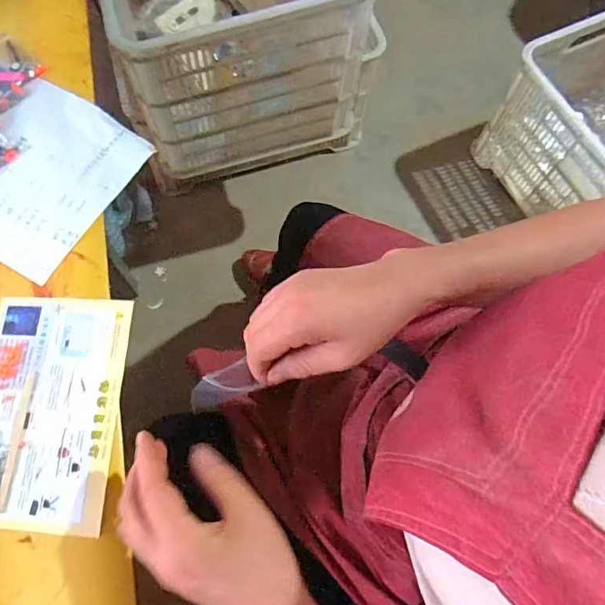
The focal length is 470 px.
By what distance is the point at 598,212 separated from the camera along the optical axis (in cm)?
39.7

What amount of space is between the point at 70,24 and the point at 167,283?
0.70m

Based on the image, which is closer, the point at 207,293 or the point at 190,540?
the point at 190,540

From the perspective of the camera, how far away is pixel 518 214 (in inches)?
50.43

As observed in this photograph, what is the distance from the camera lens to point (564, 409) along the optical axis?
25.3 centimetres

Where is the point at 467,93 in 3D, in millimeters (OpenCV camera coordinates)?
(520, -691, 1667)

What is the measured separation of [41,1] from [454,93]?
1.40 metres

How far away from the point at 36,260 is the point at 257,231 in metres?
0.81

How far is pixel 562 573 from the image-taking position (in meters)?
0.21

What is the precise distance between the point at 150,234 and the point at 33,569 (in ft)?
3.35

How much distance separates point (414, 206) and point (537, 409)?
3.493ft

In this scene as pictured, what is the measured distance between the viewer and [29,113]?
502 millimetres

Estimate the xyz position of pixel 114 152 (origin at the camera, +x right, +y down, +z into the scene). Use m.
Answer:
(-0.213, -0.167, 0.497)

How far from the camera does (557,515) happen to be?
0.739 ft

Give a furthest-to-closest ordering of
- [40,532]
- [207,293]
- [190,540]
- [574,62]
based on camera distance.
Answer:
[574,62], [207,293], [40,532], [190,540]

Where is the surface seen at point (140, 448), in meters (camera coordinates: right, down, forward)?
(-0.121, 0.107, 0.326)

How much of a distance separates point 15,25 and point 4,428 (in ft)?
1.69

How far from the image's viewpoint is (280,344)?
13.18 inches

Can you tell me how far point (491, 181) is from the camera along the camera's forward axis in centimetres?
131.5

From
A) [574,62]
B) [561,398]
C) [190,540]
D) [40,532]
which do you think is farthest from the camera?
[574,62]

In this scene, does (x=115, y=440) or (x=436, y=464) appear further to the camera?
(x=115, y=440)

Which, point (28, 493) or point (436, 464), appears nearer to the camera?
point (436, 464)

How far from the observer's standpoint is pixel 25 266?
437mm
